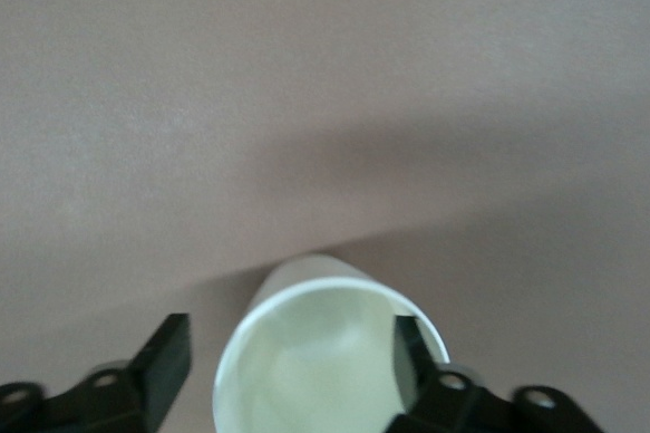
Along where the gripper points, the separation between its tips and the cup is 0.028 m.
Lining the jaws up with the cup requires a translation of 0.005 m right and 0.029 m down.
